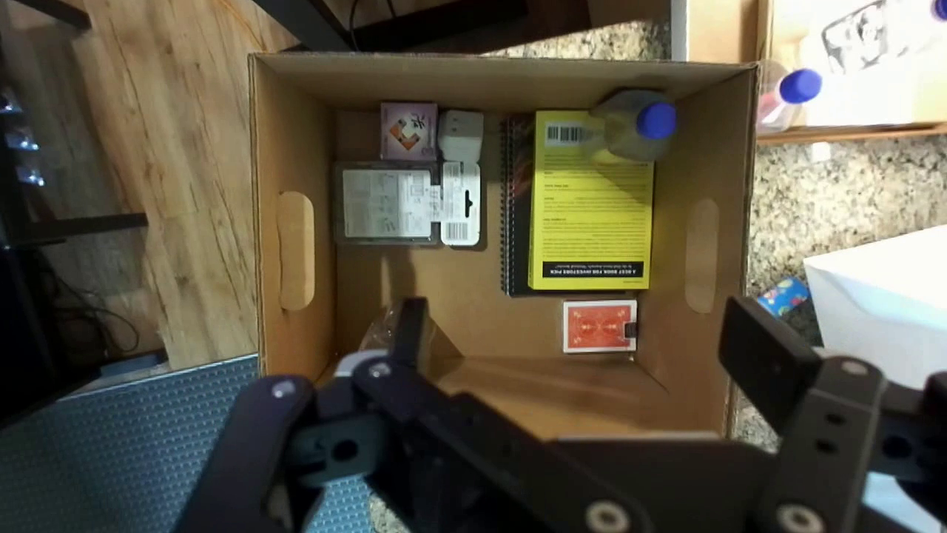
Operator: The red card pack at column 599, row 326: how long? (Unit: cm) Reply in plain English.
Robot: A ruler laid along the red card pack at column 599, row 326 would read about 9.2 cm.
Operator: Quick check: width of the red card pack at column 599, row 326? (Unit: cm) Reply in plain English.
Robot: The physical width of the red card pack at column 599, row 326 comes out to 6.6 cm.
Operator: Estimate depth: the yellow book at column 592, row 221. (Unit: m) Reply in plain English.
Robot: Relative to the camera, the yellow book at column 592, row 221 sits at a depth of 0.634 m.
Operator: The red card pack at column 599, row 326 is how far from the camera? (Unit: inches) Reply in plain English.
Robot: Measured from the camera, the red card pack at column 599, row 326 is 26.6 in away.
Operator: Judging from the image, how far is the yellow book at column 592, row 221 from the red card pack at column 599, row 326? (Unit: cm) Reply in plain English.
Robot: Going straight from the yellow book at column 592, row 221 to the red card pack at column 599, row 326 covers 13.5 cm.
